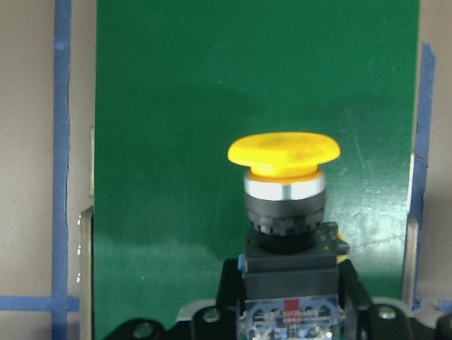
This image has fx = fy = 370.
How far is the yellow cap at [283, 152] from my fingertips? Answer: Approximately 6.7 centimetres.
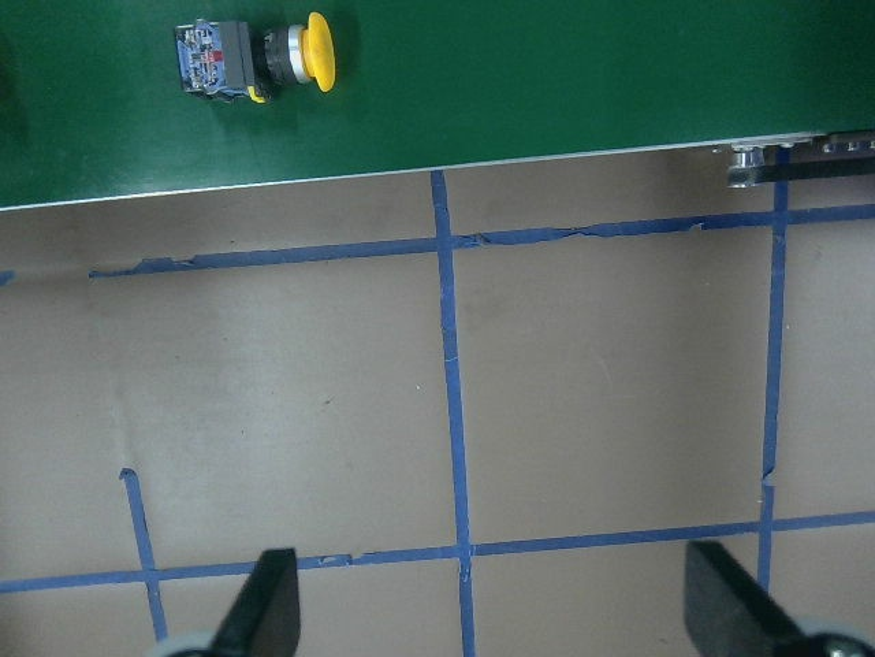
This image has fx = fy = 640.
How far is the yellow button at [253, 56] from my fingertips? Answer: Approximately 29.1 centimetres.
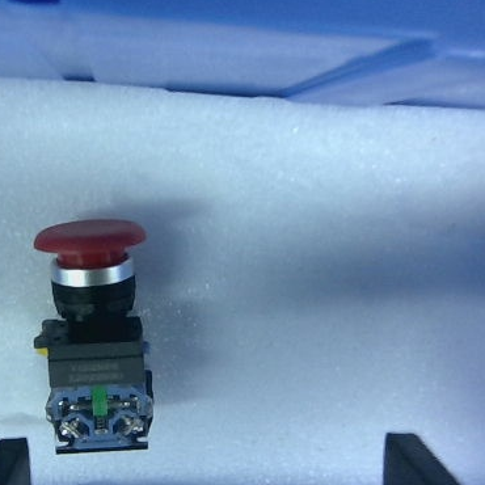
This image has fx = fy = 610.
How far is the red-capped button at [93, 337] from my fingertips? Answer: Approximately 6.3 centimetres.
